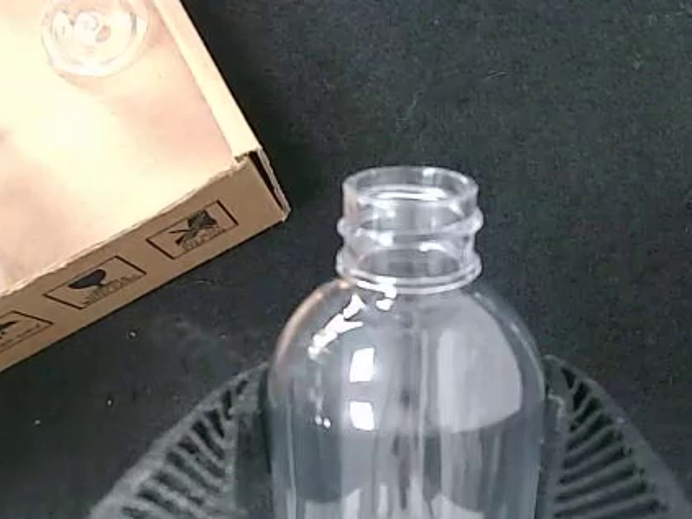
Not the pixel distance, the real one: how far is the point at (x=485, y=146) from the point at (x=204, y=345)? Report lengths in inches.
4.4
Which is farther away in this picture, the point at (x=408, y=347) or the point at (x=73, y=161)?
point at (x=73, y=161)
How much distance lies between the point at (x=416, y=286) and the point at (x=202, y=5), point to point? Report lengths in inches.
7.8
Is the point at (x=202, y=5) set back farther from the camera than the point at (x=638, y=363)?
Yes.
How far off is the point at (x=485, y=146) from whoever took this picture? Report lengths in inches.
9.6
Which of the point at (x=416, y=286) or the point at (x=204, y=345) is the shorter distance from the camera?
point at (x=416, y=286)
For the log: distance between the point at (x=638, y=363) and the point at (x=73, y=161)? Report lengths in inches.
7.7
